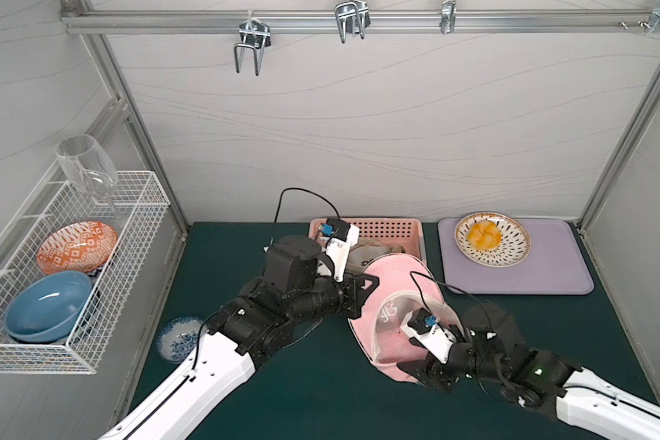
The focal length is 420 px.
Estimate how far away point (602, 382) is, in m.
0.540
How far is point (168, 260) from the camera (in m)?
1.202
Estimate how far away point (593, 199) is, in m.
1.191
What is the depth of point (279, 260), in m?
0.526
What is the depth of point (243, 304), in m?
0.538
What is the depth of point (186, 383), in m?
0.458
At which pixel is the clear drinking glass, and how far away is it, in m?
(101, 176), 0.698 m
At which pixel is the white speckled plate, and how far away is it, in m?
(513, 248), 1.164 m
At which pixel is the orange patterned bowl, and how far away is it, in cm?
(94, 242), 73.2 cm
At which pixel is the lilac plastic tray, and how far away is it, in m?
(555, 262), 1.135 m
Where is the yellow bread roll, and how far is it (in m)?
(484, 235), 1.165 m
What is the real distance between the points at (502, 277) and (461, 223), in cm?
19.3
